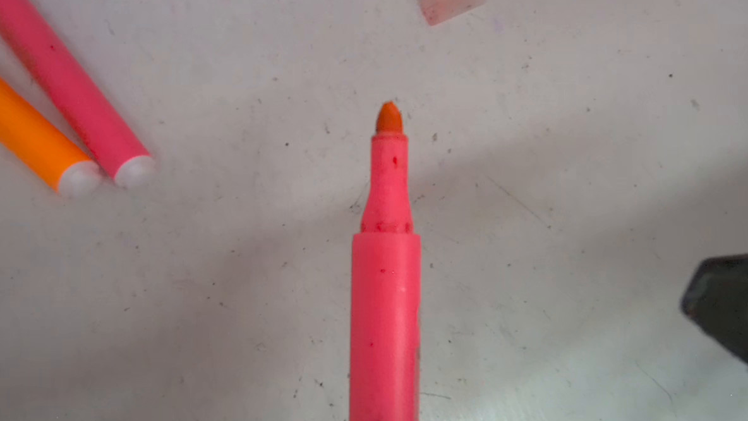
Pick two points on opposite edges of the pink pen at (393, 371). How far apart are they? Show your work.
Physical size: about 1.4 cm
Endpoints: (351, 371), (418, 372)
Apparent size = sqrt((418 - 351)^2 + (372 - 371)^2) = 67 px
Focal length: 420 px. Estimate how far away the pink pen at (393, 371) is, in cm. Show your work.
Depth = focal length * physical size / apparent size = 420 * 1.4 / 67 = 8.8 cm
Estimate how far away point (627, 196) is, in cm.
24.3
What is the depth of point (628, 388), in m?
0.219
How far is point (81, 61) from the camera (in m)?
0.163
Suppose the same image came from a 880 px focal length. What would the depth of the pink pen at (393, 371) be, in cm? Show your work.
Depth = focal length * physical size / apparent size = 880 * 1.4 / 67 = 18.4 cm
